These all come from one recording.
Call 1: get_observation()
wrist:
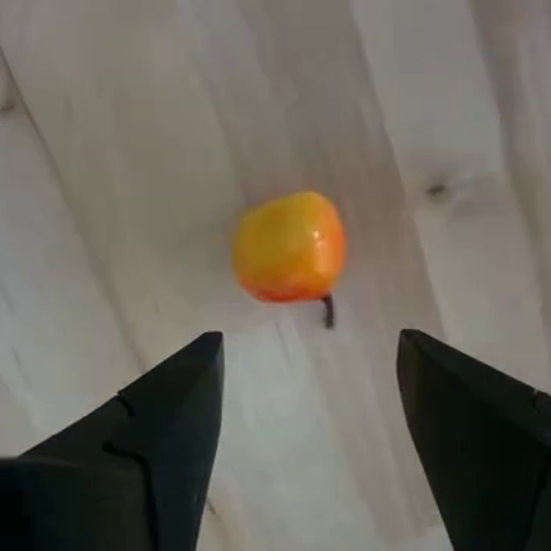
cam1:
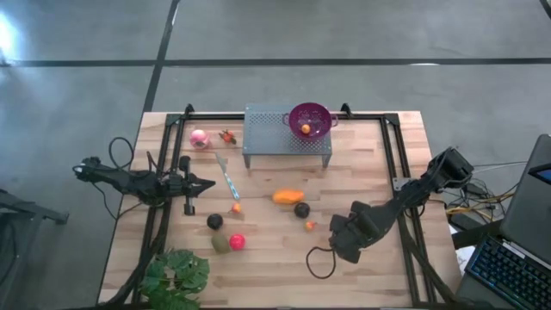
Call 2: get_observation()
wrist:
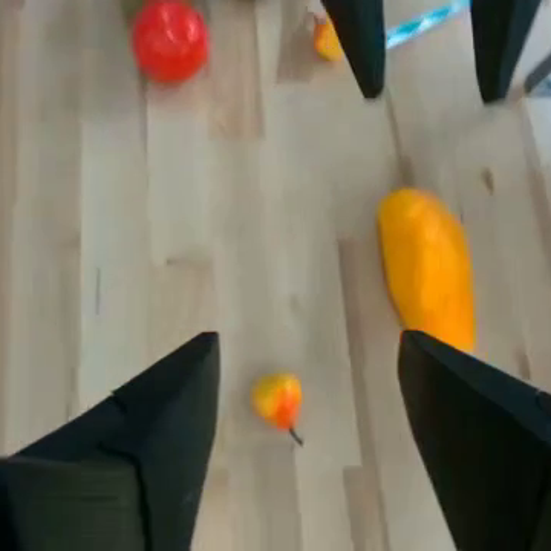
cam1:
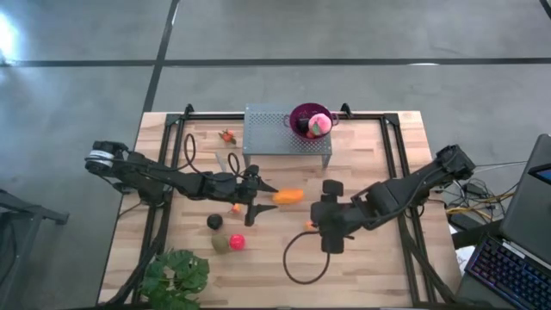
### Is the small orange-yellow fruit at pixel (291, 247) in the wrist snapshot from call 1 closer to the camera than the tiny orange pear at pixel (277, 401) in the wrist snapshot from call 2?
Yes

